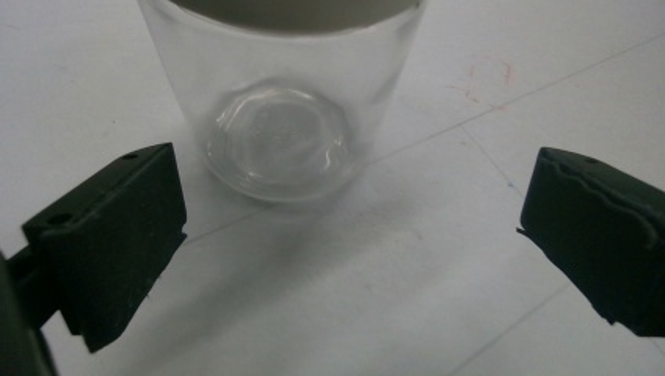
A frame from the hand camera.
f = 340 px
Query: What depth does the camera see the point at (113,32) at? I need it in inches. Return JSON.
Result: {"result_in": 8}
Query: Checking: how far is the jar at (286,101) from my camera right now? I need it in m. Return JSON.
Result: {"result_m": 0.19}
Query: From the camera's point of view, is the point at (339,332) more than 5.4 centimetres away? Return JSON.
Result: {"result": true}
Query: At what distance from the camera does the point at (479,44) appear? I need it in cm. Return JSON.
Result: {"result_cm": 23}
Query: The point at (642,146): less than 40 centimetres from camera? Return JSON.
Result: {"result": true}
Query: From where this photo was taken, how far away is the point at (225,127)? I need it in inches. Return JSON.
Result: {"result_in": 7}
